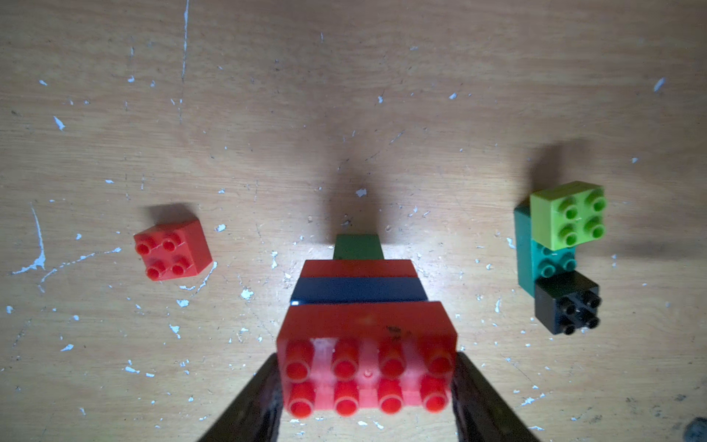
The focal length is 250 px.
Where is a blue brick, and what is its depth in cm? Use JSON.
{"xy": [315, 290], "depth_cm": 10.8}
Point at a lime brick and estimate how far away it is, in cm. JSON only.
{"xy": [568, 207], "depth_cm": 14.3}
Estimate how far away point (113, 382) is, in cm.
21.5
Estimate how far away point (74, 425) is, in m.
0.23
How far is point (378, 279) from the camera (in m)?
0.12
